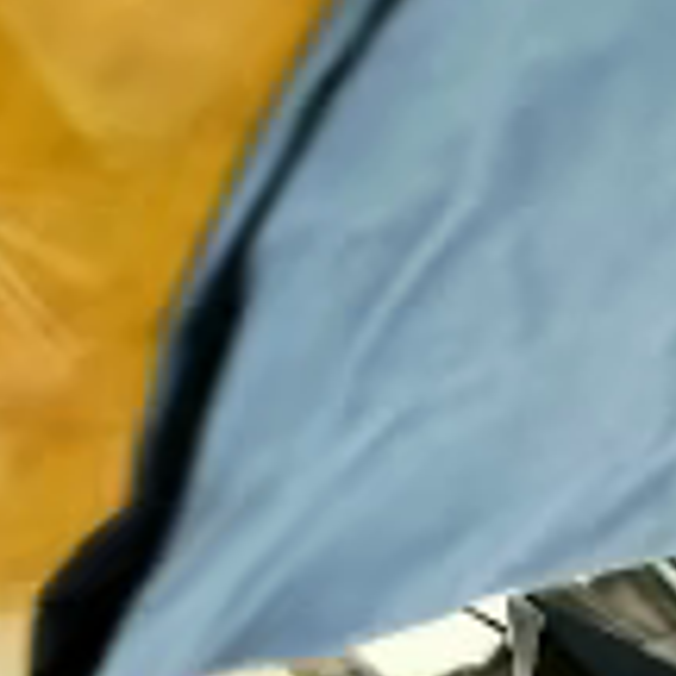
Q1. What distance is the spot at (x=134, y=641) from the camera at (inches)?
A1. About 10.9in.

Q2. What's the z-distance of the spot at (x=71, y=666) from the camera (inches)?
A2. About 10.7in.

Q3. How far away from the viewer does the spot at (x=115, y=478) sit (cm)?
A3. Close to 25.5cm.

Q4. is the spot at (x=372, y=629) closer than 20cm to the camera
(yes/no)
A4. No

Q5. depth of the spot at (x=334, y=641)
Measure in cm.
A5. I'd estimate 32.3cm.

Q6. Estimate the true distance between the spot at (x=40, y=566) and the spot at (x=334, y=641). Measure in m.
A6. Looks like 0.090m.

